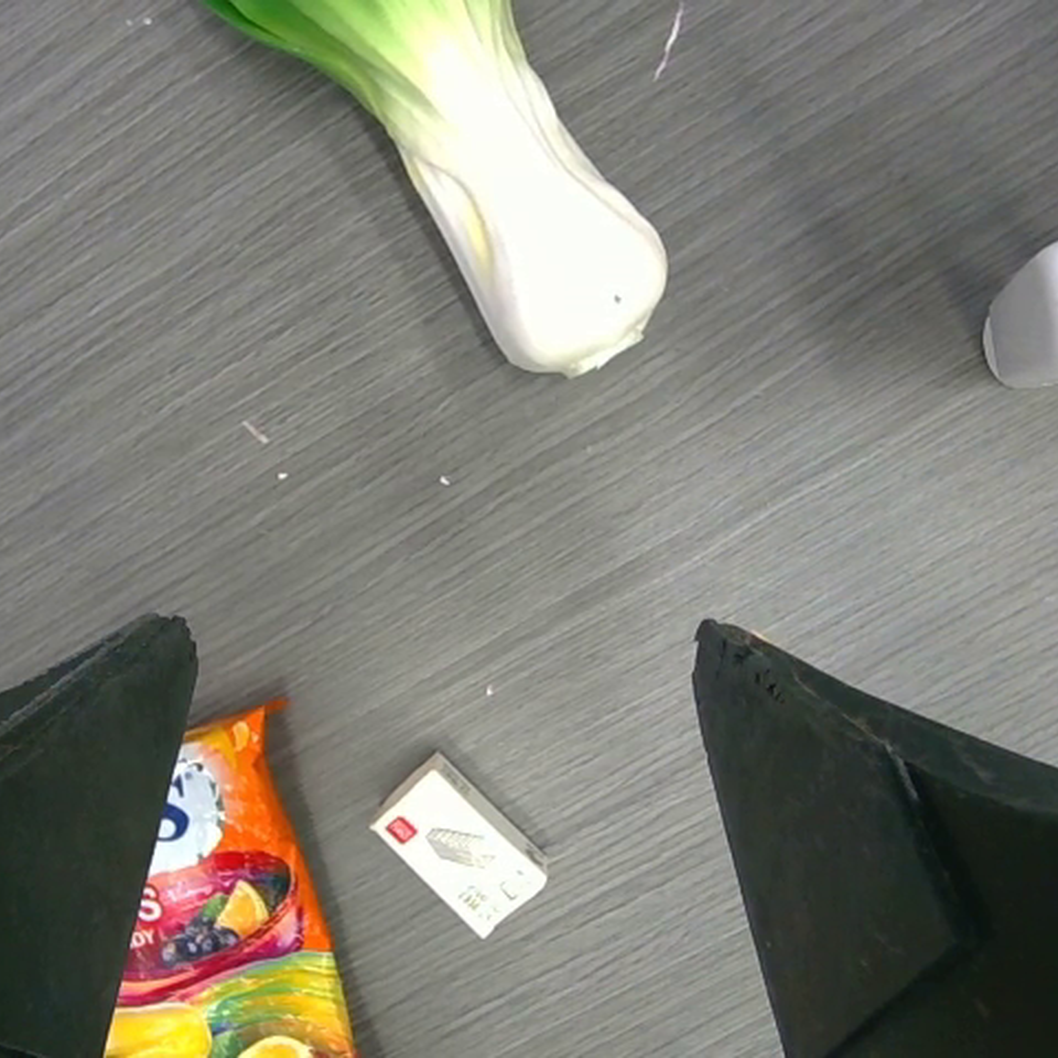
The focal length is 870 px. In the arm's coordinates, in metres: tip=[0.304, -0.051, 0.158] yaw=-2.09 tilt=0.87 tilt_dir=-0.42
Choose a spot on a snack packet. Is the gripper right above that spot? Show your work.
Snack packet: pixel (230, 968)
Spot straight below the gripper: (492, 581)
Offset right in the image ≈ -0.083 m
Offset up in the image ≈ -0.127 m
Image right, in the arm's axes = (cos(yaw), sin(yaw)) = (cos(-2.09), sin(-2.09)) = (-0.496, -0.868)
Image up, in the arm's axes = (-sin(yaw), cos(yaw)) = (0.868, -0.496)
Move = offset right * image right + offset up * image up = -0.083 * (-0.496, -0.868) + (-0.127) * (0.868, -0.496) = (-0.069, 0.135) m
Target = tip + move = (0.304, -0.051) + (-0.069, 0.135) = (0.235, 0.084) m
Length of the move = sqrt((-0.069)^2 + 0.135^2) = 0.152 m
Lined up (within 0.02 m)? 0.152 >= 0.02, so no
